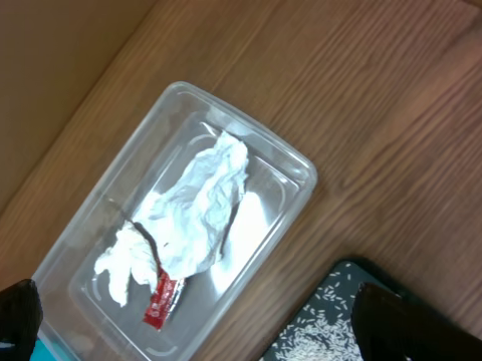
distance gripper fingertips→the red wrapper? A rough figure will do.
Roughly 31 cm

